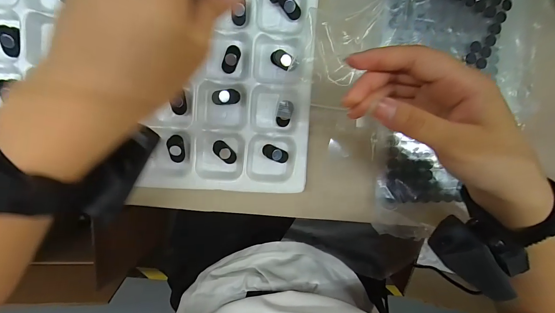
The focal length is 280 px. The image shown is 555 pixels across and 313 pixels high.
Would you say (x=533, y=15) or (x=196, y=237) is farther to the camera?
(x=196, y=237)

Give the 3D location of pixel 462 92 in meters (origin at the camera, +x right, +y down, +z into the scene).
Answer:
(0.101, -0.035, 0.151)

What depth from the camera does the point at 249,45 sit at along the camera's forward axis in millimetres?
238

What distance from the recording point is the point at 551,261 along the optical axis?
211mm

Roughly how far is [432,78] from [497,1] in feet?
0.575

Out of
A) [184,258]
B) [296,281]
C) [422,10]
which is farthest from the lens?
[184,258]

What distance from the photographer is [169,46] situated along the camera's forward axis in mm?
124

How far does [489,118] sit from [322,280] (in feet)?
0.797

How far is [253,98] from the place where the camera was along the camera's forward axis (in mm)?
246

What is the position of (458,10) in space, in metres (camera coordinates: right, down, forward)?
(0.165, -0.132, 0.253)

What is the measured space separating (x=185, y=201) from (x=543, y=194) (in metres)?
0.266

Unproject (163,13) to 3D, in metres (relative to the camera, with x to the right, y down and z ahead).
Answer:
(-0.047, -0.060, 0.117)

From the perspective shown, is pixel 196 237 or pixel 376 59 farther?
pixel 196 237

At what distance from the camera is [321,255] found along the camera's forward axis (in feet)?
1.132

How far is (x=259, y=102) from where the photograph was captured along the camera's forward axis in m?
0.249

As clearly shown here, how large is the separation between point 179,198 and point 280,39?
0.558 feet

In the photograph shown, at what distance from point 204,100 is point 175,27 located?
0.122m

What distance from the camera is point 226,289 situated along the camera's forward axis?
33.0 cm

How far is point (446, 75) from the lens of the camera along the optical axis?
154 millimetres

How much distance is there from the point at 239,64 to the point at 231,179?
10.1cm

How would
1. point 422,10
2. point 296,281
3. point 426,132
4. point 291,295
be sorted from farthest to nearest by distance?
point 296,281 → point 291,295 → point 422,10 → point 426,132

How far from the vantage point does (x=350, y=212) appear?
0.270m

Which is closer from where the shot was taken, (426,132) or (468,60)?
(426,132)
